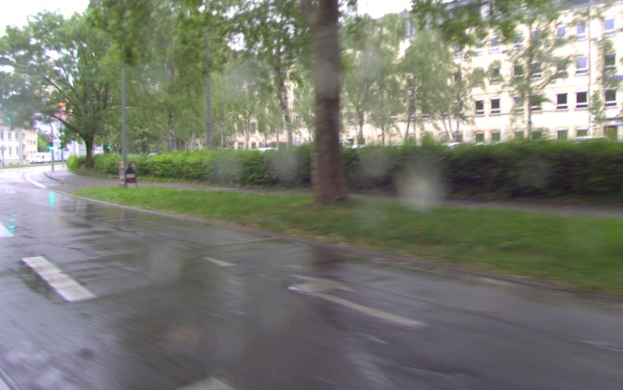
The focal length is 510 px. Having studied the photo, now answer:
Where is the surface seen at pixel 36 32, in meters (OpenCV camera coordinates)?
(-19.33, -11.32, 38.55)

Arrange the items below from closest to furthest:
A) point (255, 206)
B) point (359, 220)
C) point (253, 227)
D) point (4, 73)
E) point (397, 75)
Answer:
point (359, 220), point (253, 227), point (255, 206), point (397, 75), point (4, 73)

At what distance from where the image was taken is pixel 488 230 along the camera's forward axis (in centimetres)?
918

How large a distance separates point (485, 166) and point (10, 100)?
33.8 meters

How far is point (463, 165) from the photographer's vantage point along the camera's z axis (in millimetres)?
14711

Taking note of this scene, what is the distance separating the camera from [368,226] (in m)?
10.4

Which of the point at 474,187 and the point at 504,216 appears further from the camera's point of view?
the point at 474,187

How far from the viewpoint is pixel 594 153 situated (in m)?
12.1

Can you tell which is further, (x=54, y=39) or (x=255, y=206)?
(x=54, y=39)

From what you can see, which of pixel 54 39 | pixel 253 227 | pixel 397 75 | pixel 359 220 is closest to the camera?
pixel 359 220

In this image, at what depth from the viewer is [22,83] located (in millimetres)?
36741

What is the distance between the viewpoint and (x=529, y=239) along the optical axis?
7.96 metres

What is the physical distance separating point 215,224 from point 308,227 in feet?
9.59

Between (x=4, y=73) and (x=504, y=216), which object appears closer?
(x=504, y=216)

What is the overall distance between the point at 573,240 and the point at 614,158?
5.17 m

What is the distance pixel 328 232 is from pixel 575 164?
671 cm

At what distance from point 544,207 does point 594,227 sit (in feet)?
12.4

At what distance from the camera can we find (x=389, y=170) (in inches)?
663

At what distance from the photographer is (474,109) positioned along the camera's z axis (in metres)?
49.2

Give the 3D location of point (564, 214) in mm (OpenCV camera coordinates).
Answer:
(5625, 439, 10916)

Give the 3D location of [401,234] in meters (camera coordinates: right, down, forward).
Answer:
(1.66, 0.70, 9.34)

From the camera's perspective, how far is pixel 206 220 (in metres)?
13.2

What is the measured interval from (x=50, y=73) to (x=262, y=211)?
104ft
